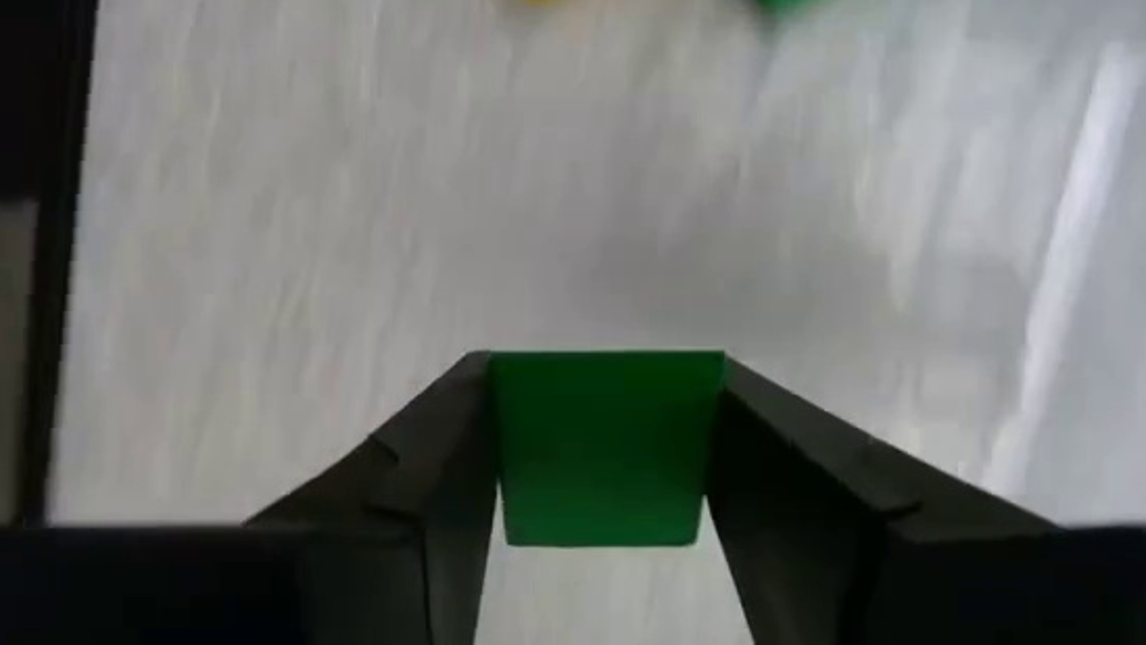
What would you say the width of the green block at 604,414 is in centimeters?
2.9 centimeters
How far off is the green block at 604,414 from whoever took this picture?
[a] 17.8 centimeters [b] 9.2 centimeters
[b] 9.2 centimeters
